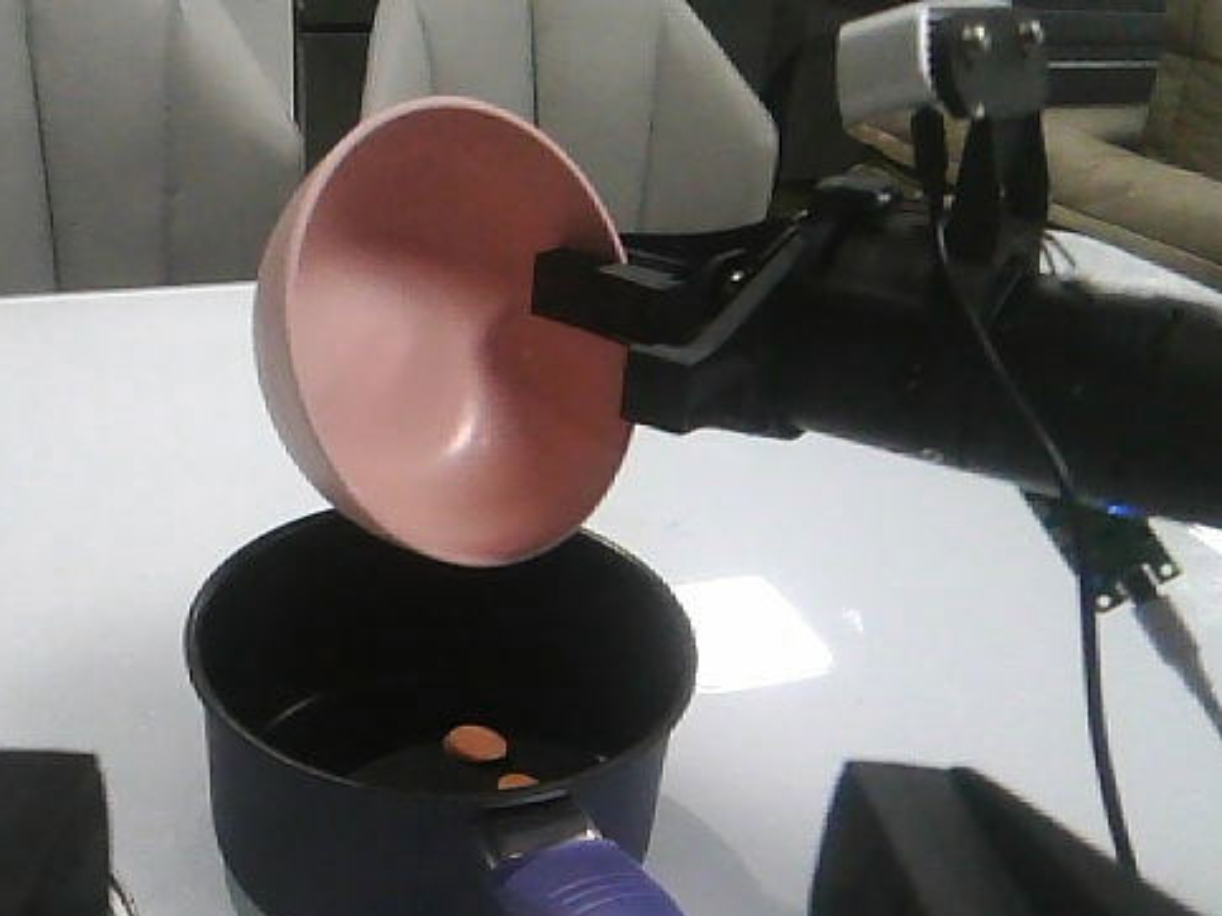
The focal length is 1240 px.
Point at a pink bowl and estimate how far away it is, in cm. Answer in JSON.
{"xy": [454, 418], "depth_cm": 40.1}
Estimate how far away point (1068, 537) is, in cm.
33.4
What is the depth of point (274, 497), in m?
0.657
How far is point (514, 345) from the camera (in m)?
0.403
